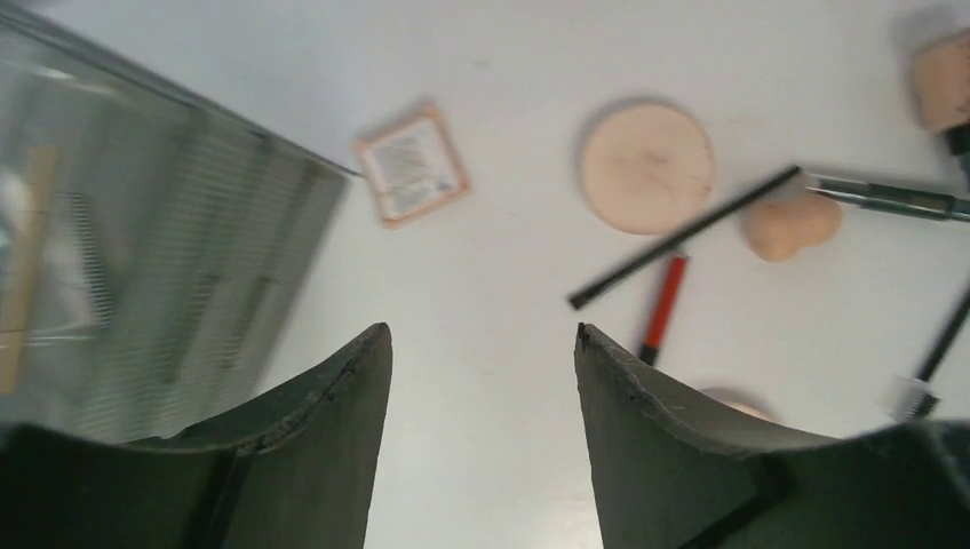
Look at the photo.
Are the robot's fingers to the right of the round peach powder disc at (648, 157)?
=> No
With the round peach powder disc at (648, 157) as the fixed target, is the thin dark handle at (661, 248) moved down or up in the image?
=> Up
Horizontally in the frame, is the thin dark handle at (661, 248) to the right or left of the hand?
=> Right
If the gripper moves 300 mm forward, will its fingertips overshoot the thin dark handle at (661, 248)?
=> Yes
